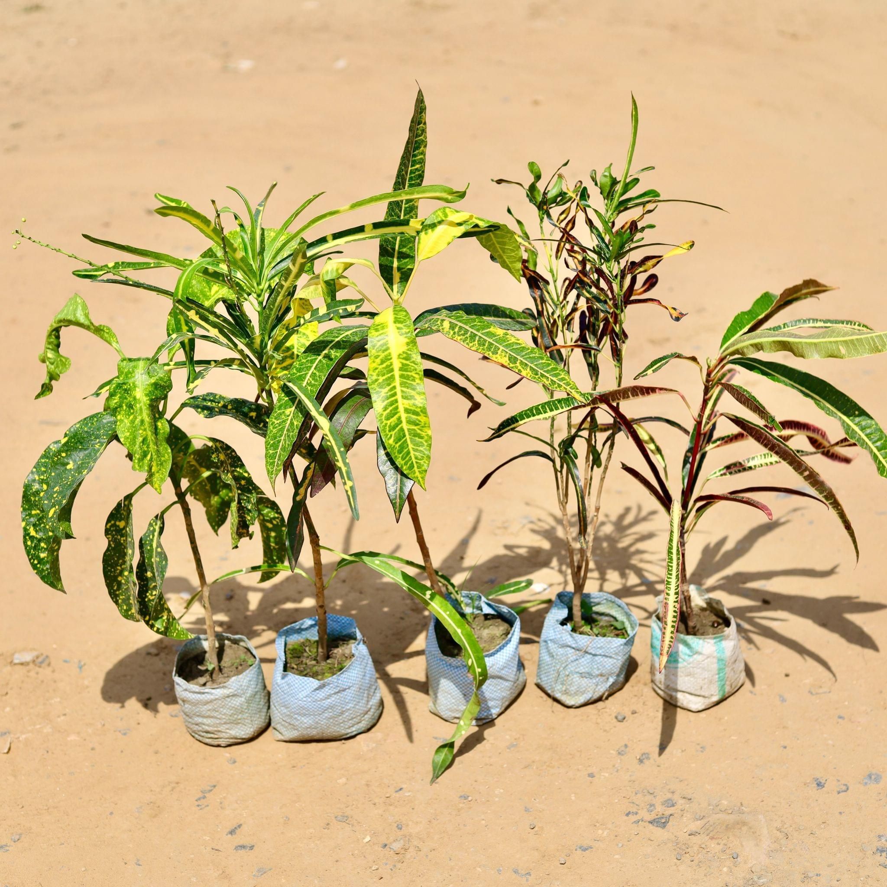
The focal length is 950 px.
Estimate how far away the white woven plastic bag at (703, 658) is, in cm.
229.1
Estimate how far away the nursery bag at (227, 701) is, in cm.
225.6
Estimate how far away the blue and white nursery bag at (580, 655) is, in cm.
233.6
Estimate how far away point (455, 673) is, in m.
2.301
